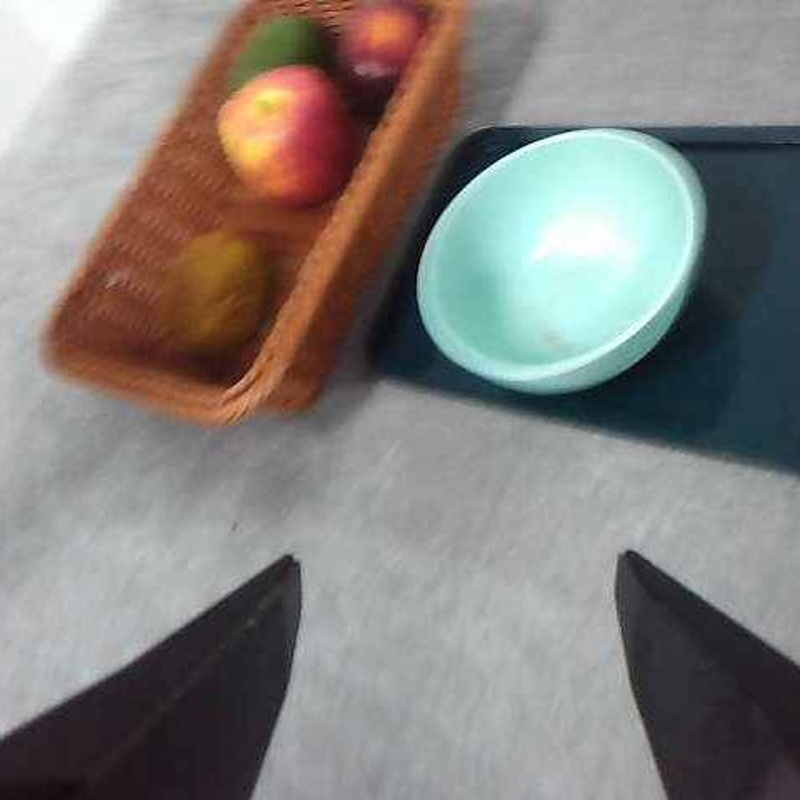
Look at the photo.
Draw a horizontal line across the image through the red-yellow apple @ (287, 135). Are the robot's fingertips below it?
Yes.
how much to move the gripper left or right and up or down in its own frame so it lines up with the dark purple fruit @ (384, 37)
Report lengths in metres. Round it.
Move the gripper 0.04 m left and 0.11 m up.
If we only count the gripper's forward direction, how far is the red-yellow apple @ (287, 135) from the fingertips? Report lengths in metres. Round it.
0.34 m more.
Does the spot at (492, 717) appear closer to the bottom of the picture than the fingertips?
Yes.
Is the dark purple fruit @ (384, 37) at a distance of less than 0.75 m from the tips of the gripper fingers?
Yes.
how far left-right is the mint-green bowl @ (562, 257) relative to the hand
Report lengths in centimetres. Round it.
5 cm right or so.
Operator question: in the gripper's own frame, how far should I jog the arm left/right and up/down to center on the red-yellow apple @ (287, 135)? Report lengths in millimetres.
The alignment correction needed for the red-yellow apple @ (287, 135) in the gripper's own frame is 93 mm left and 56 mm up.
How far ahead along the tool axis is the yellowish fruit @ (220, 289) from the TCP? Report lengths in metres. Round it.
Approx. 0.32 m.
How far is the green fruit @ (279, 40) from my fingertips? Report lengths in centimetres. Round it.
43 cm.
